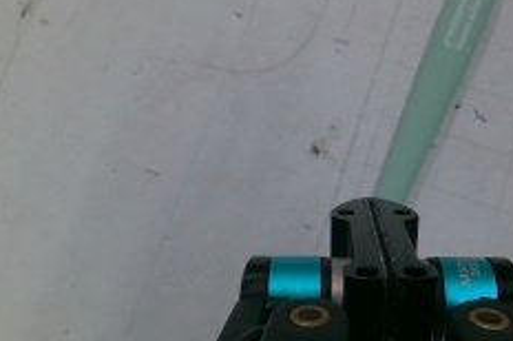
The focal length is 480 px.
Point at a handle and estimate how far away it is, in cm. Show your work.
Location: (441, 85)
Opposite edges: (419, 66), (461, 84)
Size in pixels = sqrt((461 - 419)^2 + (84 - 66)^2) = 46 px
True size ≈ 1.6 cm
Distance = focal length * true size / size in pixels = 480 * 1.6 / 46 = 16.7 cm
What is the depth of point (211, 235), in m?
0.162
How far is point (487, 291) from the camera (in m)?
0.076
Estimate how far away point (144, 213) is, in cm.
16.3
